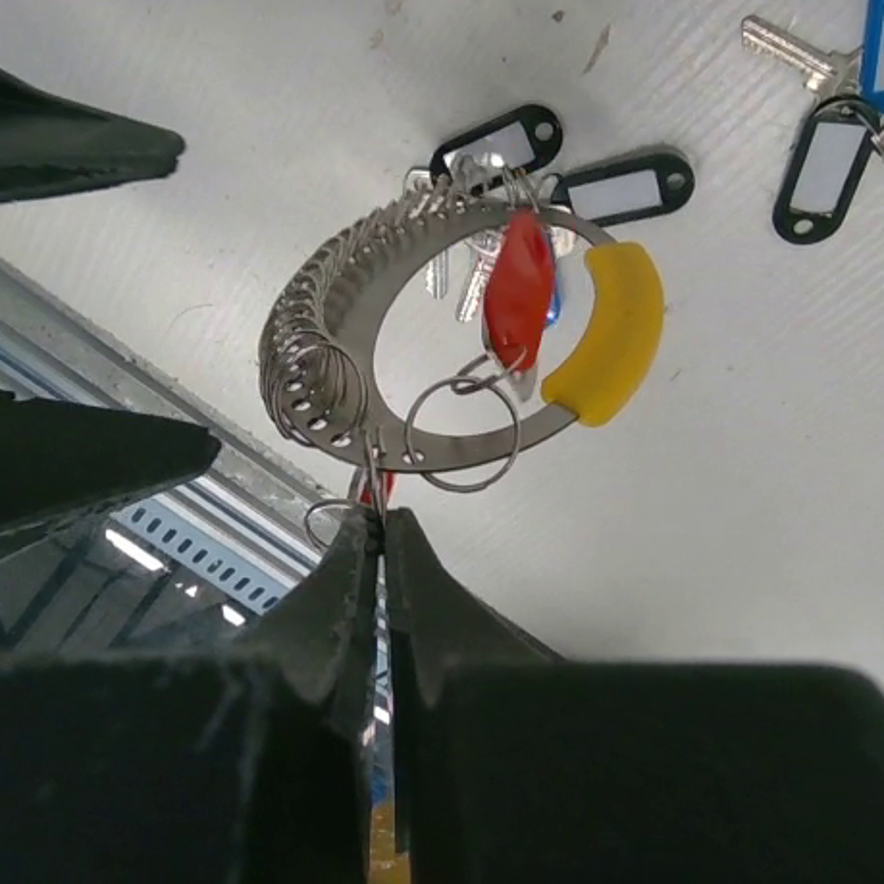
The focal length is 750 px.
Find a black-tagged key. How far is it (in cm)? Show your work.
Position in the image: (834, 147)
Opposite edges: (792, 157), (858, 183)
Size in pixels = sqrt((858 - 792)**2 + (183 - 157)**2) = 71 px
Real size ~ 2.3 cm
Depth = focal length * real size / size in pixels = 750 * 2.3 / 71 = 24.3 cm
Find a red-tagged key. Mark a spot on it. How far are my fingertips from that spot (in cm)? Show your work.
Where the fingertips would meet: at (382, 516), depth ~ 14.9 cm
Red-tagged key: at (522, 282), depth ~ 16.5 cm
Forward = object depth - fingertip depth = 16.5 - 14.9 = 1.6 cm
Right of the fingertips ~ 3.1 cm
Down from the fingertips ~ -5.0 cm
Distance = sqrt(forward**2 + right**2 + down**2) = sqrt(1.6**2 + 3.1**2 + (-5.0)**2) = 6.1 cm
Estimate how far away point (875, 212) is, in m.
0.248
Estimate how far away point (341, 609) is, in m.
0.090
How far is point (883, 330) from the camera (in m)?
0.272
